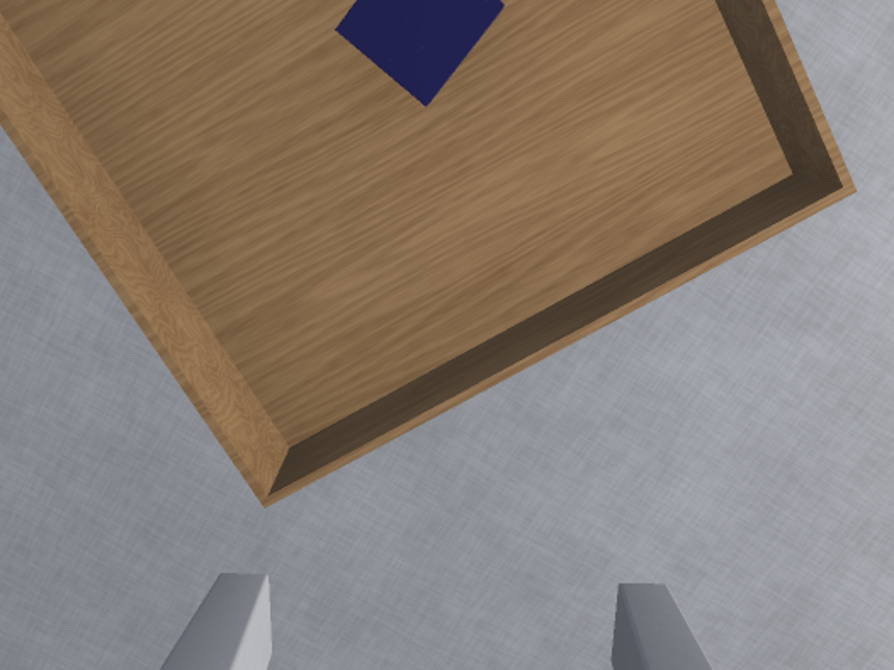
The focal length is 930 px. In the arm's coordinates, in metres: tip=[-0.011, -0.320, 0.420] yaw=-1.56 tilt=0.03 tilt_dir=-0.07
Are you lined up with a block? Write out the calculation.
Block: pixel (420, 16)
Going straight down, the gripper lands at: (451, 231)
Gap right in the picture ≈ -0.013 m
Gap up in the picture ≈ 0.089 m
Picture right, in the arm's axes = (cos(yaw), sin(yaw)) = (cos(-1.56), sin(-1.56)) = (0.011, -1.000)
Picture up, in the arm's axes = (-sin(yaw), cos(yaw)) = (1.000, 0.011)
Move = gap right × picture right + gap up × picture up = -0.013 × (0.011, -1.000) + 0.089 × (1.000, 0.011) = (0.089, 0.014) m
Target = tip + move = (-0.011, -0.320) + (0.089, 0.014) = (0.078, -0.306) m
Length of the move = √(0.089² + 0.014²) = 0.090 m
Lined up (within 0.02 m)? 0.090 ≥ 0.02, so no
